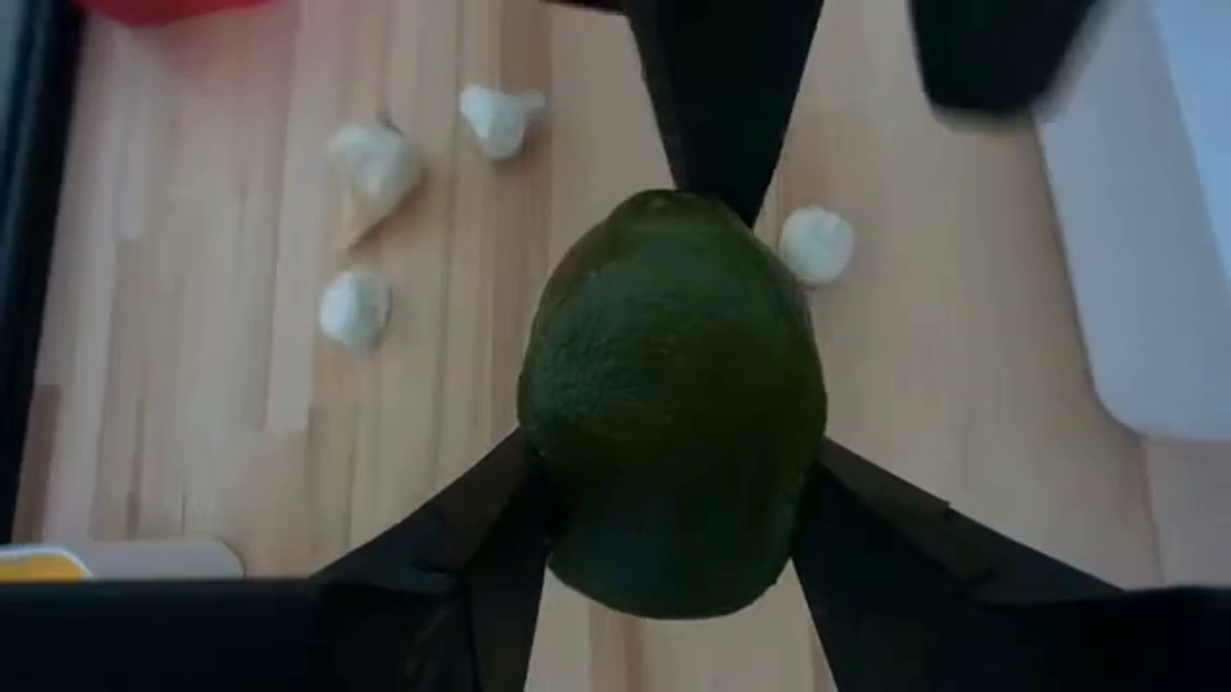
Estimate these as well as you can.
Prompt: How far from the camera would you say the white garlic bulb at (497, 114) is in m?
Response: 0.286

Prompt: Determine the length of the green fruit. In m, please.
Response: 0.065

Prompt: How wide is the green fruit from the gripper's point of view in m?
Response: 0.046

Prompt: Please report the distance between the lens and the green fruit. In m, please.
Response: 0.087

